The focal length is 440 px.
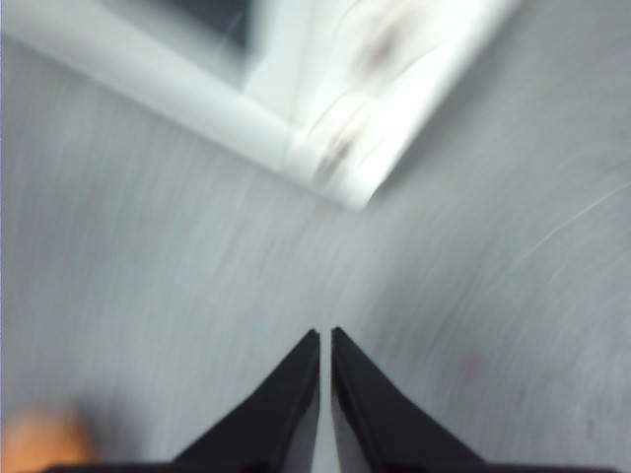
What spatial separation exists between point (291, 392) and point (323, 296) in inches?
8.60

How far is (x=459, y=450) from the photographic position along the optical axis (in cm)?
6.8

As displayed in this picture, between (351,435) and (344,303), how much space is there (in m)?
0.219

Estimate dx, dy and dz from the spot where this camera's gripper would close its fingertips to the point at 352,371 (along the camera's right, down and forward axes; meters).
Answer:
(0.005, -0.001, -0.029)

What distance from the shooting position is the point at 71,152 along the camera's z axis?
0.311 metres

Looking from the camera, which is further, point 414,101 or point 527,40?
point 527,40

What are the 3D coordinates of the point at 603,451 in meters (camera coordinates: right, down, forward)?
(0.185, 0.143, 0.292)

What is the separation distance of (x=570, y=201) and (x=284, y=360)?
0.359 metres

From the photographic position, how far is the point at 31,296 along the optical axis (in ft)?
0.885

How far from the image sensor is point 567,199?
378 mm

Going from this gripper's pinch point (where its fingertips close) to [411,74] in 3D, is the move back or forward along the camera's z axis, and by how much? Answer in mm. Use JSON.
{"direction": "forward", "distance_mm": 83}

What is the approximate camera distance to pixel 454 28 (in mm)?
181

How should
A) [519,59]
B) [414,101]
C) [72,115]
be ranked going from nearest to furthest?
[414,101] → [72,115] → [519,59]

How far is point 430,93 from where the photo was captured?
0.692 feet

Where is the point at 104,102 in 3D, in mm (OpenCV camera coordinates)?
(-162, -98, 330)

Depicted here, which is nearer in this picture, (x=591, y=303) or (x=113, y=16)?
(x=113, y=16)

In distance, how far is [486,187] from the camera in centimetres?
36.8

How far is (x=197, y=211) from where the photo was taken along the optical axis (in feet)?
1.023

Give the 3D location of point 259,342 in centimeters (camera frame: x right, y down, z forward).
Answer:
(-4.1, 6.9, 28.4)

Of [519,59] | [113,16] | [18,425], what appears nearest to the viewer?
[18,425]

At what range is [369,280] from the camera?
31.4 centimetres

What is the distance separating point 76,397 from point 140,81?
0.748 feet

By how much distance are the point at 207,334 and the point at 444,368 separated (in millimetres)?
157

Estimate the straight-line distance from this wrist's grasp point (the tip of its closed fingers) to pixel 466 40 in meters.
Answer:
0.138

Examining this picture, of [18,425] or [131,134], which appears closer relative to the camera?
[18,425]

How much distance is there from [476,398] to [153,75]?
1.010 ft

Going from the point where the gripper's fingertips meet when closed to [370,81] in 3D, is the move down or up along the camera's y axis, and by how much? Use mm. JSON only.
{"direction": "up", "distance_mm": 106}
